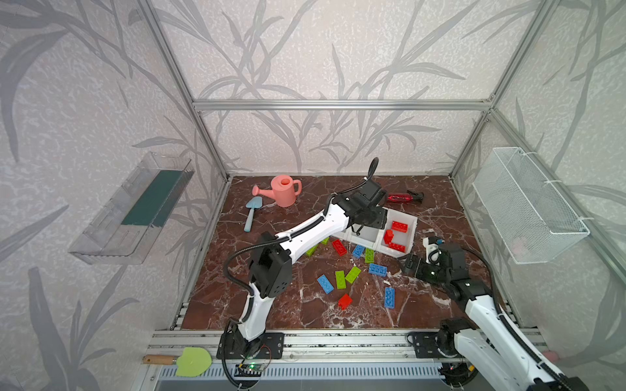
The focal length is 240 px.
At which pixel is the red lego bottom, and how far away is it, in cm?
(345, 300), 82.1 cm
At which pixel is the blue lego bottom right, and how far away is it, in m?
(390, 294), 0.836 m
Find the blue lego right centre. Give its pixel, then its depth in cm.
(373, 269), 89.9 cm
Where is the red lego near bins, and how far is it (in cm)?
(337, 245), 95.7 cm
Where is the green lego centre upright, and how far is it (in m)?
(340, 279), 0.885 m
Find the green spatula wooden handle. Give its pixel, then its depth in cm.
(193, 361), 72.3 cm
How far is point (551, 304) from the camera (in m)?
0.73
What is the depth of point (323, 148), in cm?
115.7
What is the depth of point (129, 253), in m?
0.54
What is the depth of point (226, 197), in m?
1.14
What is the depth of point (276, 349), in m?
0.74
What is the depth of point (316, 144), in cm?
114.0
